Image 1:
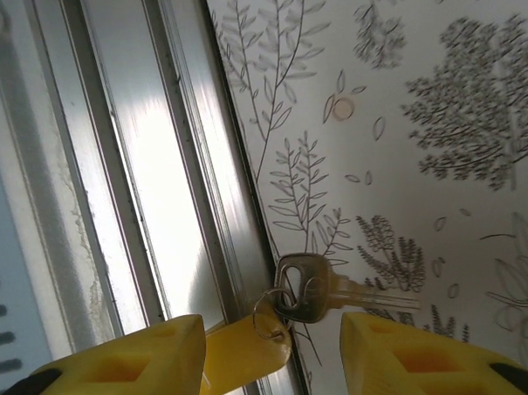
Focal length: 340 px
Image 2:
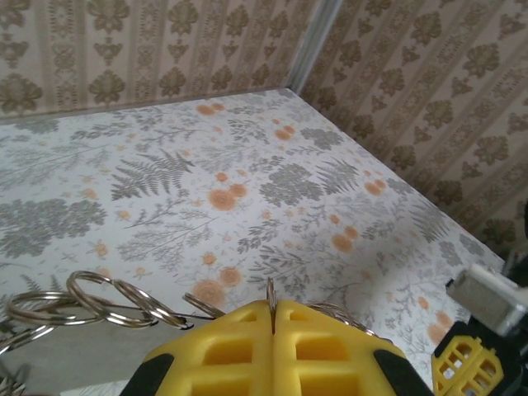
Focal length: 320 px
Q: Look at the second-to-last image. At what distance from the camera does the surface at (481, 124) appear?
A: Approximately 11.6 cm
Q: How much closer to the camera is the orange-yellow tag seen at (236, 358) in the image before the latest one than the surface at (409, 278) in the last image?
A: 43.9 cm
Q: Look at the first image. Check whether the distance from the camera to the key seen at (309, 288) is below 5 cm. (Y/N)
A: N
